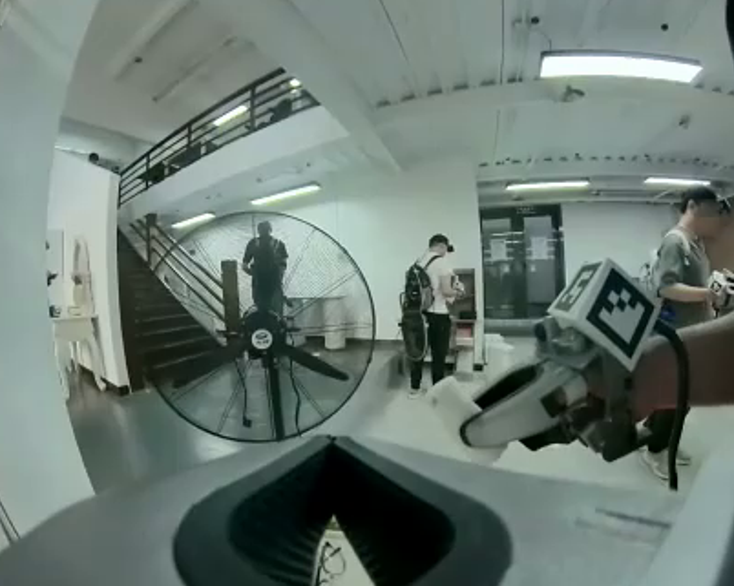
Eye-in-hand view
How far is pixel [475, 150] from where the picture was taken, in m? around 3.320 metres
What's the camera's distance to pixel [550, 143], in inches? around 118.1 inches
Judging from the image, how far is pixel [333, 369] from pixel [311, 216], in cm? around 329.5 centimetres
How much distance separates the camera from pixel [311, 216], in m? around 3.831 metres
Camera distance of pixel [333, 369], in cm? around 91.3 centimetres
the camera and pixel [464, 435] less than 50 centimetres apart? yes
